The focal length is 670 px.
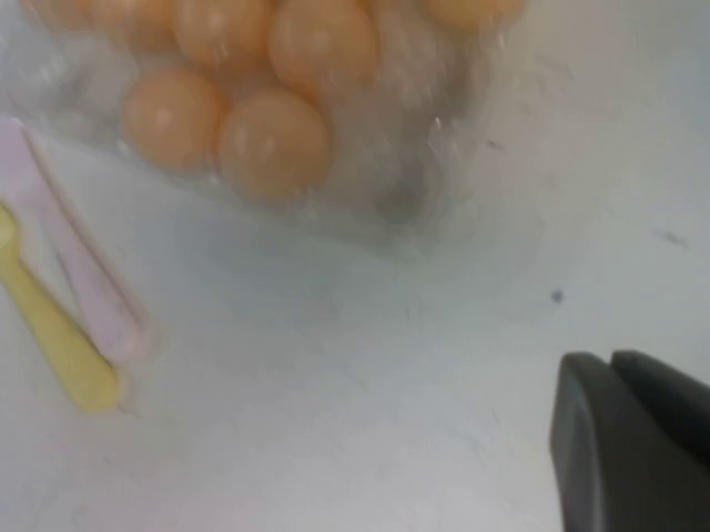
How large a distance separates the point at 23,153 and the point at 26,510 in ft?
0.57

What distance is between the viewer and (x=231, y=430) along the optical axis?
0.28m

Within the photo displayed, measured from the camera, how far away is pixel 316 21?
25.0 centimetres

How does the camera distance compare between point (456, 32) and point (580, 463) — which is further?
point (456, 32)

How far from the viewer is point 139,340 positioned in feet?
0.99

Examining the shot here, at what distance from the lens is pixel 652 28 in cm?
28.2

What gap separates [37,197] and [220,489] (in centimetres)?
17.2

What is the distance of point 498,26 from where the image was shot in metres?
0.29

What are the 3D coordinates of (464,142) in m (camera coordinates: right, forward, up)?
(0.051, 0.289, 0.057)

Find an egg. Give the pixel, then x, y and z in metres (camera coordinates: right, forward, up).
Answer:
(274,142), at (-0.027, 0.252, 0.050)

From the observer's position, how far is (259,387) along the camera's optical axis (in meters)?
0.28

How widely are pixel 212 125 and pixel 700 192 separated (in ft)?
0.63

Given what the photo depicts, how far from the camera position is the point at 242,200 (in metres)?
0.31

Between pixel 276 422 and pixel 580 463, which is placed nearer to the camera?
pixel 580 463

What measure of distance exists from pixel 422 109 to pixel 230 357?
0.439 feet

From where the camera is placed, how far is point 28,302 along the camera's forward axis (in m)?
0.32

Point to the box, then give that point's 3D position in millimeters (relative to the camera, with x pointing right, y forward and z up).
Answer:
(427,166), at (35, 289, 46)

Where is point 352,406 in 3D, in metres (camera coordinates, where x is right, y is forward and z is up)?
(0.003, 0.277, -0.055)
